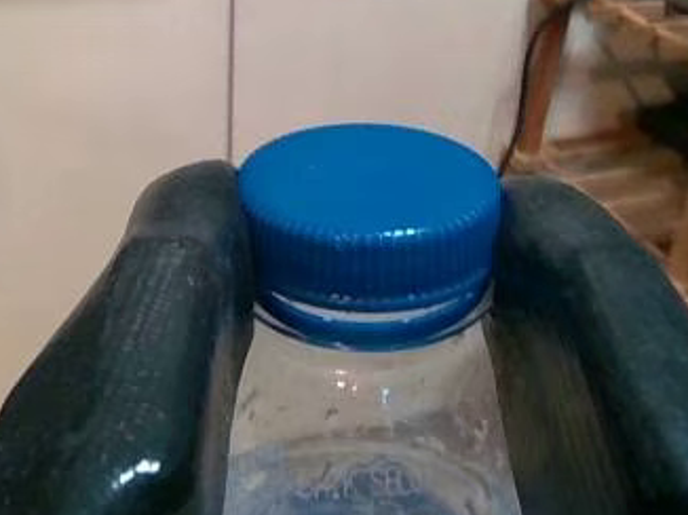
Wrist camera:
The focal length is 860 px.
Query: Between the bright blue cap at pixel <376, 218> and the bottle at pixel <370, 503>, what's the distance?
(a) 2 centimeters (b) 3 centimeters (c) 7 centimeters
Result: (b) 3 centimeters
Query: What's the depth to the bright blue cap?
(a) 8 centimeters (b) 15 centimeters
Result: (a) 8 centimeters
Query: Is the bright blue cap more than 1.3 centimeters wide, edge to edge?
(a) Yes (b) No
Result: (a) Yes
